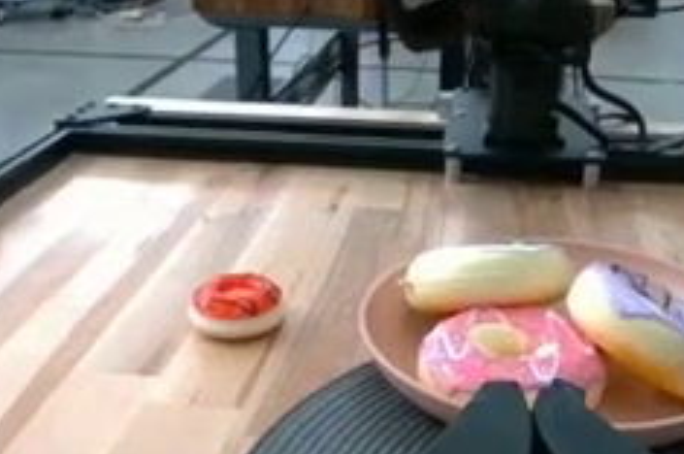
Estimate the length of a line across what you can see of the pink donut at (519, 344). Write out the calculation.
True size ≈ 7.6 cm
Opposite edges: (420, 350), (597, 357)
Size in the image = √((597 - 420)² + (357 - 350)²) = 177 px
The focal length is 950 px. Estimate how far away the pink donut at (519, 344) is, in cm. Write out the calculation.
Distance = focal length × true size / size in the image = 950 × 7.6 / 177 = 40.8 cm
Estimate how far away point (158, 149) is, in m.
0.756
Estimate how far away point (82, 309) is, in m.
0.508
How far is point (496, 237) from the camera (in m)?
0.629
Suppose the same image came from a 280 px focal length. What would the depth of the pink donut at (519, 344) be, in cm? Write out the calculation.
Distance = focal length × true size / size in the image = 280 × 7.6 / 177 = 12.0 cm
